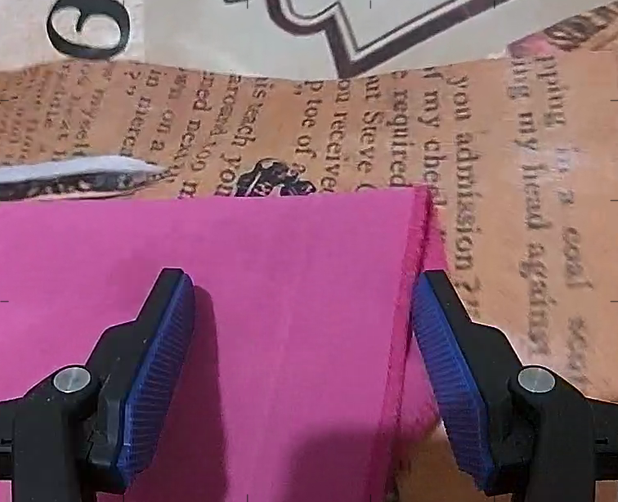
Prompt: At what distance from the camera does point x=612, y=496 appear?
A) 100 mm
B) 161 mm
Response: A)

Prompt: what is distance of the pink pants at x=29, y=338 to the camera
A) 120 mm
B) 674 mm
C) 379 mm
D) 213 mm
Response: A)

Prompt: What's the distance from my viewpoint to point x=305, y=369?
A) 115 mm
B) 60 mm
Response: A)

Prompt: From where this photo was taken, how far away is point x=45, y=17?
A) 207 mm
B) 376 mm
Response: A)

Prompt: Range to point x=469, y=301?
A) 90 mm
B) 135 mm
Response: B)

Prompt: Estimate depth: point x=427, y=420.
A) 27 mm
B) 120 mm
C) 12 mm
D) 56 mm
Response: B)

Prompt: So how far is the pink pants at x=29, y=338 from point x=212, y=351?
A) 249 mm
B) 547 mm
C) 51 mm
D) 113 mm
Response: C)

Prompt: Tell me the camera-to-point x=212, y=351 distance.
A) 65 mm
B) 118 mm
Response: B)

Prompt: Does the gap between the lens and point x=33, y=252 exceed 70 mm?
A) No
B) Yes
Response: B)

